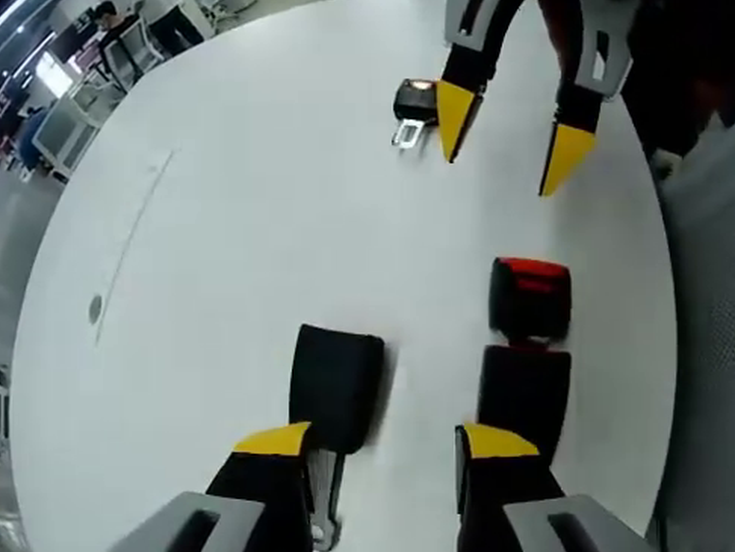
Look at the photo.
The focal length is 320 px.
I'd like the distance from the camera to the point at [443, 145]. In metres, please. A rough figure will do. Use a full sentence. In this image, the depth of the point at [443, 145] is roughly 0.17 m.
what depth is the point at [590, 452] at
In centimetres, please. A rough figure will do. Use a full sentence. Along the camera's viewing axis, the point at [590, 452] is 14 cm out.
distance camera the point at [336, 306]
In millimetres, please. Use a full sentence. The z-distance from the camera to the point at [336, 306] is 225 mm.
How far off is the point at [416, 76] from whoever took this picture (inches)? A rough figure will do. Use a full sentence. The z-distance from the camera to the point at [416, 76] is 12 in.
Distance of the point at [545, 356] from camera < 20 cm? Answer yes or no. yes
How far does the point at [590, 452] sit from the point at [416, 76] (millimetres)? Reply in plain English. Straight-line distance, the point at [416, 76] to the point at [590, 452]: 376 mm.
